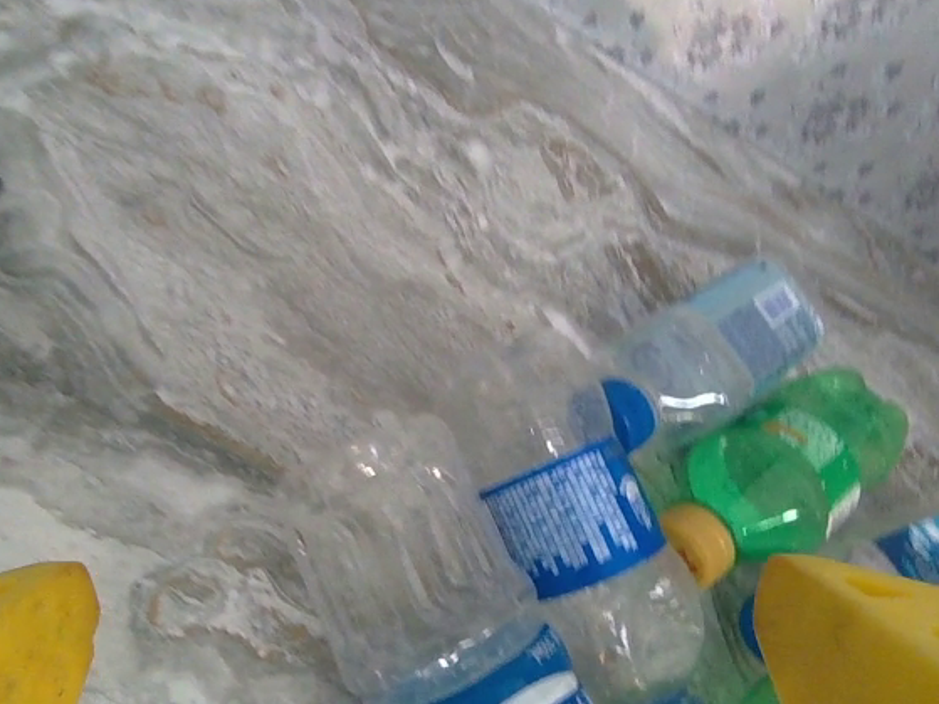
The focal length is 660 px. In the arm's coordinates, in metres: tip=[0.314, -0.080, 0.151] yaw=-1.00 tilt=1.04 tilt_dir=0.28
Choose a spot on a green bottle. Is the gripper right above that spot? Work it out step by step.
Green bottle: pixel (776, 481)
Going straight down, the gripper lands at: (226, 668)
Error right in the picture ≈ 0.195 m
Error up in the picture ≈ 0.069 m
Picture right, in the arm's axes = (cos(yaw), sin(yaw)) = (cos(-1.00), sin(-1.00)) = (0.540, -0.841)
Picture up, in the arm's axes = (-sin(yaw), cos(yaw)) = (0.841, 0.540)
Move = error right * picture right + error up * picture up = 0.195 * (0.540, -0.841) + 0.069 * (0.841, 0.540) = (0.163, -0.127) m
Goal = tip + move = (0.314, -0.080) + (0.163, -0.127) = (0.477, -0.207) m
Distance to move = sqrt(0.163^2 + (-0.127)^2) = 0.207 m
Lined up (within 0.02 m)? 0.207 >= 0.02, so no
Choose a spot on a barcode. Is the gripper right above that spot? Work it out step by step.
Barcode: pixel (776, 304)
Going straight down, the gripper lands at: (226, 668)
Error right in the picture ≈ 0.223 m
Error up in the picture ≈ 0.158 m
Picture right, in the arm's axes = (cos(yaw), sin(yaw)) = (cos(-1.00), sin(-1.00)) = (0.540, -0.841)
Picture up, in the arm's axes = (-sin(yaw), cos(yaw)) = (0.841, 0.540)
Move = error right * picture right + error up * picture up = 0.223 * (0.540, -0.841) + 0.158 * (0.841, 0.540) = (0.253, -0.102) m
Goal = tip + move = (0.314, -0.080) + (0.253, -0.102) = (0.567, -0.182) m
Distance to move = sqrt(0.253^2 + (-0.102)^2) = 0.273 m
Lined up (within 0.02 m)? 0.273 >= 0.02, so no
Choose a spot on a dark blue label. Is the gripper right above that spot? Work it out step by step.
Dark blue label: pixel (914, 548)
Going straight down, the gripper lands at: (226, 668)
Error right in the picture ≈ 0.271 m
Error up in the picture ≈ 0.050 m
Picture right, in the arm's axes = (cos(yaw), sin(yaw)) = (cos(-1.00), sin(-1.00)) = (0.540, -0.841)
Picture up, in the arm's axes = (-sin(yaw), cos(yaw)) = (0.841, 0.540)
Move = error right * picture right + error up * picture up = 0.271 * (0.540, -0.841) + 0.050 * (0.841, 0.540) = (0.188, -0.201) m
Goal = tip + move = (0.314, -0.080) + (0.188, -0.201) = (0.502, -0.281) m
Distance to move = sqrt(0.188^2 + (-0.201)^2) = 0.275 m
Lined up (within 0.02 m)? 0.275 >= 0.02, so no
